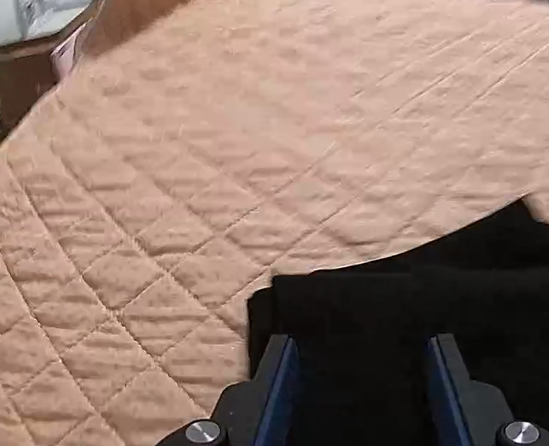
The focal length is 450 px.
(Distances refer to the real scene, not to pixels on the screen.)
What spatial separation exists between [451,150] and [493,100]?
0.233ft

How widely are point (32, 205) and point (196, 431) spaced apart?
0.187 metres

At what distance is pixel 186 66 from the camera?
12.26 inches

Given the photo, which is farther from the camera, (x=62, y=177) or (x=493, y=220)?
(x=62, y=177)

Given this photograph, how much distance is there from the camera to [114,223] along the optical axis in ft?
0.670

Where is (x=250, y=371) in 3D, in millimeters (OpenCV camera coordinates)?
(-9, 50, 146)

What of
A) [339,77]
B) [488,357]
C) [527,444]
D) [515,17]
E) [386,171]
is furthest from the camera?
[515,17]

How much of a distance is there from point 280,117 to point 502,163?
127 mm

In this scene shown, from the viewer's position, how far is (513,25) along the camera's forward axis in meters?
0.356

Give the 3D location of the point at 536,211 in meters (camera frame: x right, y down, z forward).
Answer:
(0.124, -0.006, 0.187)

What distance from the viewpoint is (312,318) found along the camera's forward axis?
13.9 centimetres

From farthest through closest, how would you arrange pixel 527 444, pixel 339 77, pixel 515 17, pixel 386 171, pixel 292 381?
pixel 515 17 > pixel 339 77 > pixel 386 171 > pixel 292 381 > pixel 527 444

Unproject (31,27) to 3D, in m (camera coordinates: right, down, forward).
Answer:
(-0.931, -0.705, 1.377)

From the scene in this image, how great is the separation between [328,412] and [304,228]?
8.9cm

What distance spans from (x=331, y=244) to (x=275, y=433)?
0.106 metres

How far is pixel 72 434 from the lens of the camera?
0.443ft

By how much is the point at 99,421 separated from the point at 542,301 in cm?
16.1

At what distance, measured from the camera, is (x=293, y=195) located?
0.207 meters

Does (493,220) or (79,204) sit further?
(79,204)

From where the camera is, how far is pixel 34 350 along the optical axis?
0.522 feet

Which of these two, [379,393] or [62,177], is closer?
[379,393]

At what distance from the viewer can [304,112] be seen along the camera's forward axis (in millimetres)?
255

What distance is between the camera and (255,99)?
0.882ft
